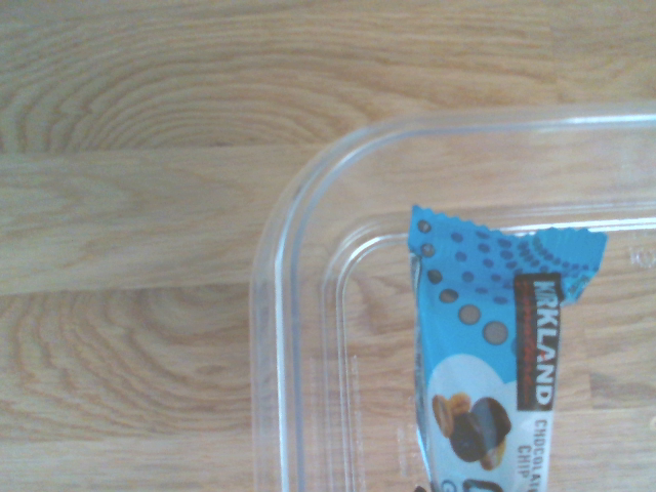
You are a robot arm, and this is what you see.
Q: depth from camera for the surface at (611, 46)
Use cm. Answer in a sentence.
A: The z-distance from the camera to the surface at (611, 46) is 24.2 cm.
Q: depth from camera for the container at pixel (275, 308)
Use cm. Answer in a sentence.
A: The z-distance from the camera to the container at pixel (275, 308) is 22.3 cm.
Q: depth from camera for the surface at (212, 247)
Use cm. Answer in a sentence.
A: The z-distance from the camera to the surface at (212, 247) is 22.6 cm.
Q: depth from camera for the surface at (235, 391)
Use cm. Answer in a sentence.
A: The z-distance from the camera to the surface at (235, 391) is 21.9 cm.
